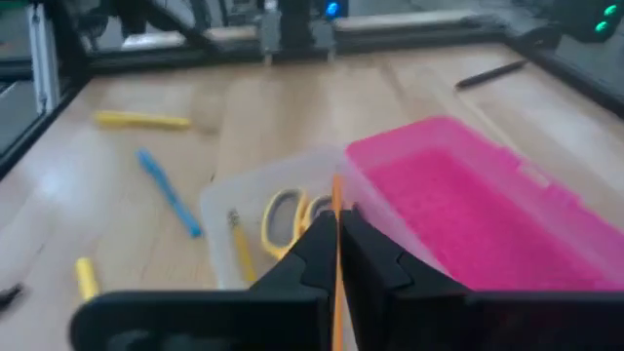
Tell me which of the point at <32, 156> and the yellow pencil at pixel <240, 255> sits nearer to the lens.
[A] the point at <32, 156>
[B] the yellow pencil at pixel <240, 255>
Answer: B
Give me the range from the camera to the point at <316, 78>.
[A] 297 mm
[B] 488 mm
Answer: B
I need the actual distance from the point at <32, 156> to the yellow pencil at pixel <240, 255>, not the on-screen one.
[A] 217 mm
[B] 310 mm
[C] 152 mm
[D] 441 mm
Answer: B
